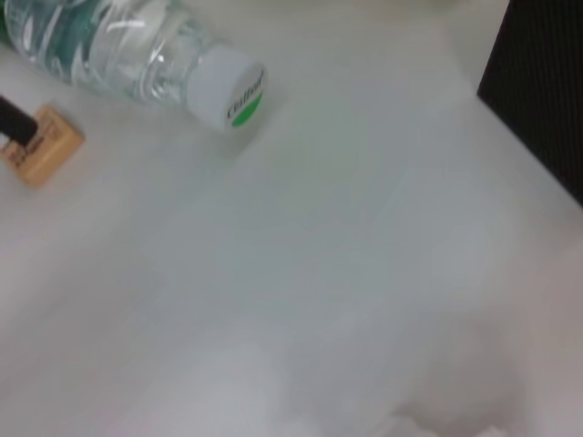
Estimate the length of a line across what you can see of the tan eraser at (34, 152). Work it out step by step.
Actual span ≈ 3.2 cm
Opposite edges: (14, 173), (67, 120)
Span in the image = √((67 - 14)² + (173 - 120)²) = 75 px
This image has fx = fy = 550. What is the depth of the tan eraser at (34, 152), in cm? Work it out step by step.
Depth = focal length · actual span / span in the image = 550 · 3.2 / 75 = 23.5 cm
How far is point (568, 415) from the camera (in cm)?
19.9
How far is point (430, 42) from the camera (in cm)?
24.0
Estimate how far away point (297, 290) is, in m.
0.224
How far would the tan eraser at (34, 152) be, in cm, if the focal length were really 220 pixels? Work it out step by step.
Depth = focal length · actual span / span in the image = 220 · 3.2 / 75 = 9.4 cm
